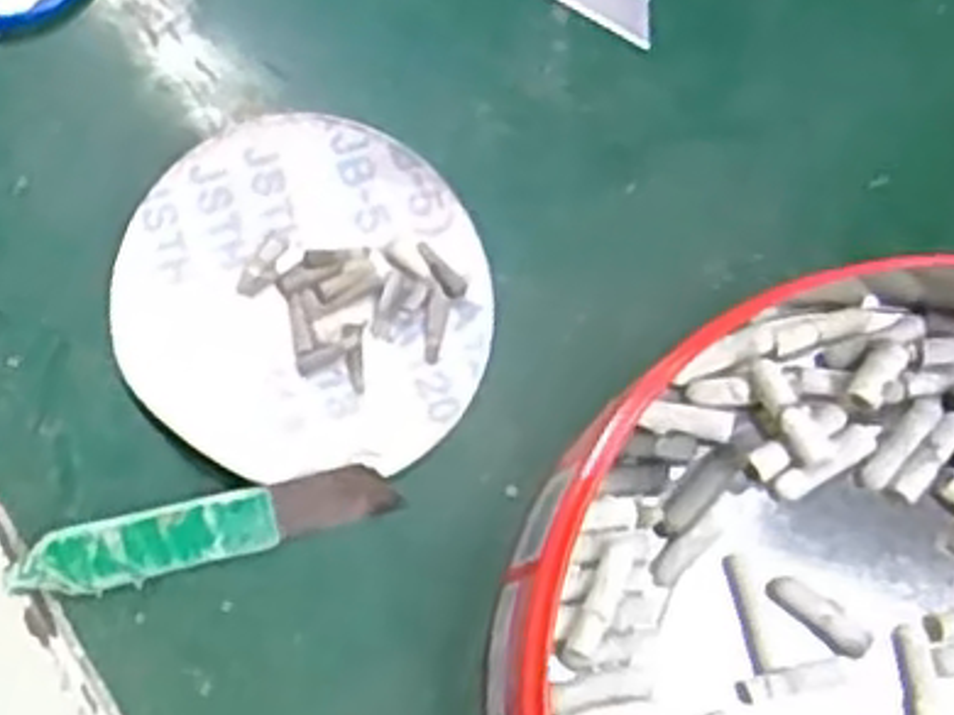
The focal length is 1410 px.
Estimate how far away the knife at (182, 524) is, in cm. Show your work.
Edge pixels: (10, 580), (391, 484)
Physical size parallel to the image plane ≈ 11.5 cm
Size in pixels = √((391 − 10)² + (580 − 484)²) = 393 px
Depth = focal length × physical size / size in pixels = 1410 × 11.5 / 393 = 41.3 cm
